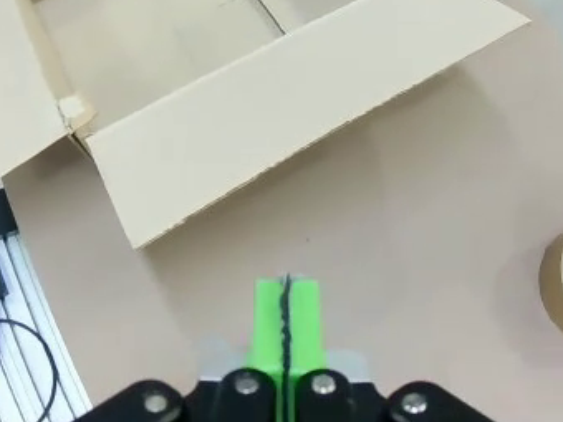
Q: Between the surface at <279, 116> and the surface at <520, 126>, how much farther out is the latter? Measure in m. Just the number.
A: 0.143
Q: Between the surface at <348, 315> and the surface at <110, 15>, how much farther out is the latter? Measure in m. Just the number.
A: 0.095
Q: Between the surface at <401, 313> and the surface at <517, 67>, how much farther out is the latter? Measure in m. Just the number.
A: 0.076
Q: Calculate the distance from the surface at <110, 15> to the surface at <348, 315>. Measure in m. Just the number.
A: 0.397
Q: Would the surface at <184, 207> be more than 0.2 meters from the camera in this shot? Answer yes or no.
A: Yes.
Q: If you stretched a string from the surface at <520, 126> straight to the surface at <517, 67>, how long would it be? Measure in m. Just the number.
A: 0.071
Q: Say how far the surface at <279, 116> is from the surface at <401, 313>. Measure in m. Just the number.
A: 0.208
